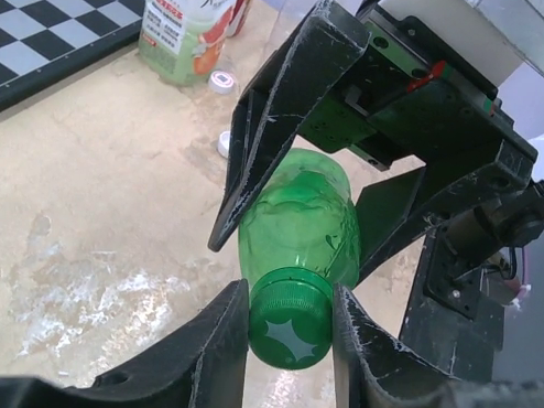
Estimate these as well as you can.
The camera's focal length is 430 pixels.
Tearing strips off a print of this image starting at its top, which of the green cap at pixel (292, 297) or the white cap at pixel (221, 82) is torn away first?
The white cap.
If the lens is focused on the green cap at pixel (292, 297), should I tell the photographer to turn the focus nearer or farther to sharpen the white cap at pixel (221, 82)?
Farther.
